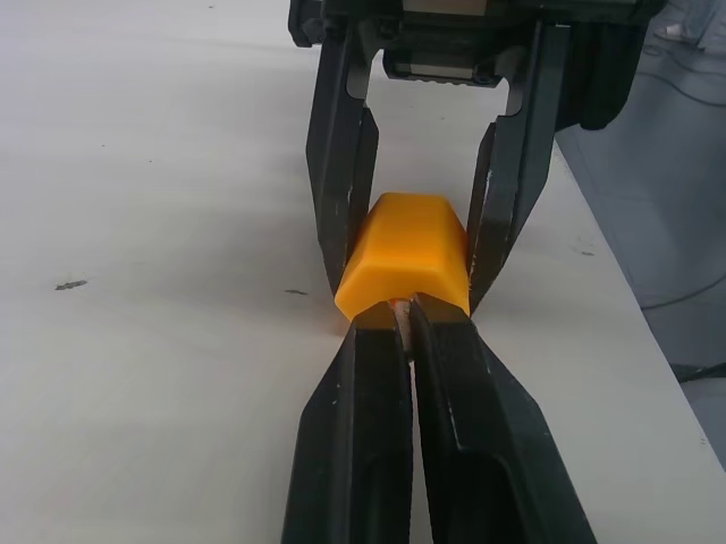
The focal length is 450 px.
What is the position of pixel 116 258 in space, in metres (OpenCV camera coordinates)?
(-0.076, -0.004, 0.137)

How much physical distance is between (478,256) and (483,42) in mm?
59

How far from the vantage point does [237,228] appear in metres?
0.149

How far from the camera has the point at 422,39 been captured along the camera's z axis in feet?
0.389

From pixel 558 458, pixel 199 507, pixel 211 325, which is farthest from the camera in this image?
pixel 211 325

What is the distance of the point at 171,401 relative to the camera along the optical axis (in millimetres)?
103

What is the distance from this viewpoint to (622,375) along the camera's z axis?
0.385ft

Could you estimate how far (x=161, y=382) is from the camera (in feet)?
0.349

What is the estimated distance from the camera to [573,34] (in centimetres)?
10.6

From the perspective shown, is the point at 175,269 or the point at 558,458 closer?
the point at 558,458

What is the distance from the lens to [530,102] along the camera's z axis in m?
0.105

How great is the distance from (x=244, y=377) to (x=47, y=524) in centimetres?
4.6

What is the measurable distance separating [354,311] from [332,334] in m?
0.013

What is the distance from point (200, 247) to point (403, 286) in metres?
0.073

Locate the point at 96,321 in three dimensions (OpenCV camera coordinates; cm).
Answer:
(-7.1, 1.3, 11.9)

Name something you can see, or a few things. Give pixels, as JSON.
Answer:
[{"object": "lace", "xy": [397, 306]}]

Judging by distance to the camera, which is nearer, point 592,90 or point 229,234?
point 592,90

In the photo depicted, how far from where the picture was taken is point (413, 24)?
0.370ft
